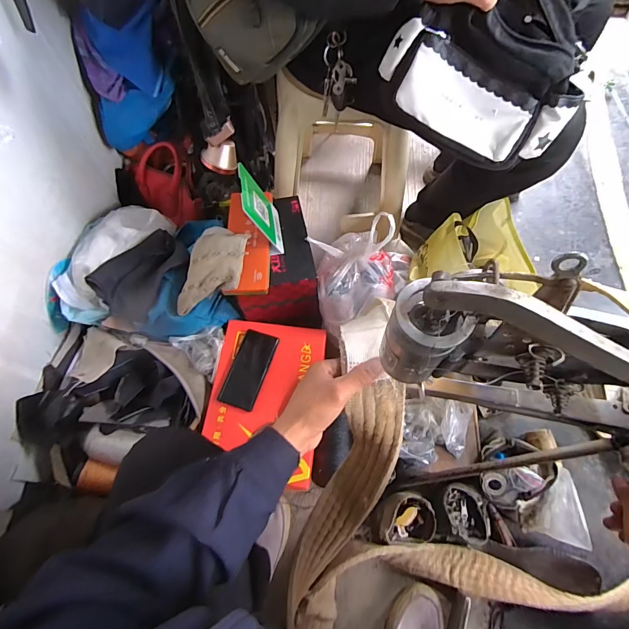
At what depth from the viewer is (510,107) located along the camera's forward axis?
19.63 inches

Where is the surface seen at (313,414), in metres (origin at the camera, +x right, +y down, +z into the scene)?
(-0.001, 0.105, 0.385)

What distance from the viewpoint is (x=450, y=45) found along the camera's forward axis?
1.511ft

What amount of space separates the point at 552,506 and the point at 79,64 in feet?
4.113

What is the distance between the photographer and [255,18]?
0.485m

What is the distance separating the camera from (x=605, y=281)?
0.974m

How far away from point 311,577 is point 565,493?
18.78 inches

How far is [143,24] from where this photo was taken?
655mm

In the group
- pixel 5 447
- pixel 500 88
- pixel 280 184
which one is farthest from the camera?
pixel 280 184

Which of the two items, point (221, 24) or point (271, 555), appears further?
point (271, 555)

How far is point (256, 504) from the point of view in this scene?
35.4 cm

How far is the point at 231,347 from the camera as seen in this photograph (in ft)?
2.486

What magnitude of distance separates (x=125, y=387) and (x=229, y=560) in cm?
47.5

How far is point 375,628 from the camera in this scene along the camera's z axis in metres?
0.636

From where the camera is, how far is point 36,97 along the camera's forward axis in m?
0.662

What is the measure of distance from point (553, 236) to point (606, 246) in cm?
14.1

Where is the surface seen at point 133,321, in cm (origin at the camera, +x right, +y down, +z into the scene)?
(-35.7, 1.4, 73.1)

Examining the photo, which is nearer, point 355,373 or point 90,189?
point 355,373

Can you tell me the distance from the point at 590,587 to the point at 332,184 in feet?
3.468

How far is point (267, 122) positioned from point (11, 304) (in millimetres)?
625

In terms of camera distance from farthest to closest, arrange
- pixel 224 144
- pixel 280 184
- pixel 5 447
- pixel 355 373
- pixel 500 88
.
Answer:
pixel 280 184
pixel 224 144
pixel 5 447
pixel 500 88
pixel 355 373

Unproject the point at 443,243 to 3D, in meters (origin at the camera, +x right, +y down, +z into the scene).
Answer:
(0.261, -0.144, 0.744)

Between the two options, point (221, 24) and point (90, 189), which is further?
point (90, 189)
